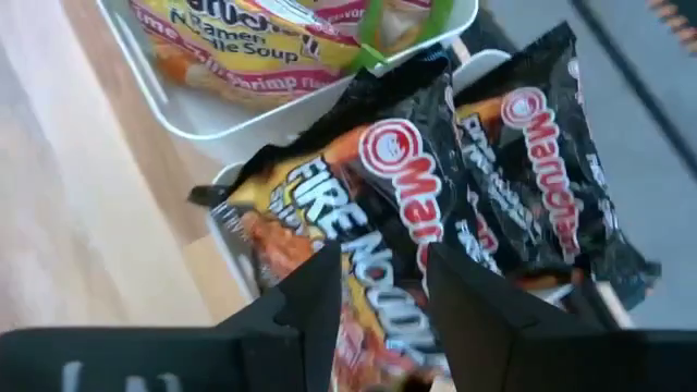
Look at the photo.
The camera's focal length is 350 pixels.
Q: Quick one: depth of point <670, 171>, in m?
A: It's about 1.310 meters away.
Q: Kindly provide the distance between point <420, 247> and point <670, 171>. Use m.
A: My estimate is 1.671 meters.
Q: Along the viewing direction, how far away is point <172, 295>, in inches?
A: Estimated at 8.7 inches.
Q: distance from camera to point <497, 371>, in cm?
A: Estimated at 6.4 centimeters.
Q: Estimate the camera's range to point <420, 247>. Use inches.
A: I'd estimate 4.9 inches.
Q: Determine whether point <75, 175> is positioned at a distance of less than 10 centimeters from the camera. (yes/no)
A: No.
